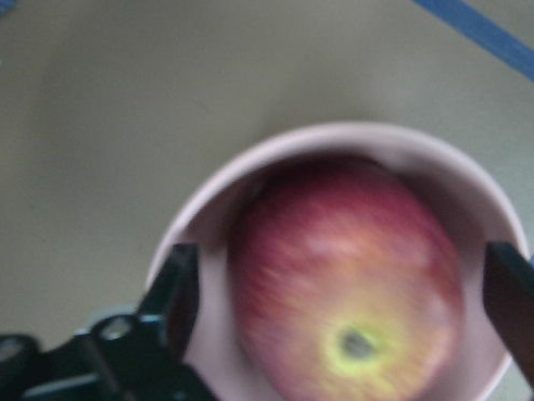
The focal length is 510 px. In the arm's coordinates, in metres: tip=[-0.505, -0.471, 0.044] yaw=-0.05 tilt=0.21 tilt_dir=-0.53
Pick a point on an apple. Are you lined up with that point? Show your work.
Apple: pixel (344, 265)
Going straight down, the gripper lands at: (338, 262)
Offset right in the image ≈ -0.002 m
Offset up in the image ≈ 0.008 m
Image right, in the arm's axes = (cos(yaw), sin(yaw)) = (cos(-0.05), sin(-0.05)) = (0.999, -0.050)
Image up, in the arm's axes = (-sin(yaw), cos(yaw)) = (0.050, 0.999)
Move = offset right × image right + offset up × image up = -0.002 × (0.999, -0.050) + 0.008 × (0.050, 0.999) = (-0.002, 0.008) m
Goal = tip + move = (-0.505, -0.471) + (-0.002, 0.008) = (-0.507, -0.463) m
Length of the move = √((-0.002)² + 0.008²) = 0.008 m
Lined up (within 0.02 m)? 0.008 < 0.02, so yes
